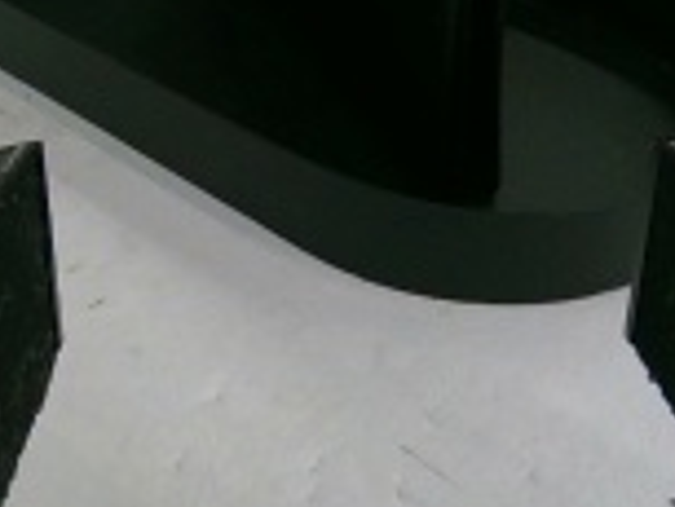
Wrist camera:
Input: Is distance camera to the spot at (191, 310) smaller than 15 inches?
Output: yes
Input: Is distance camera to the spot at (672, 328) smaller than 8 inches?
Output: yes
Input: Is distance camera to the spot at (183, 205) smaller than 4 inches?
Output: no
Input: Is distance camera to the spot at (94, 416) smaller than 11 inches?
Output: yes
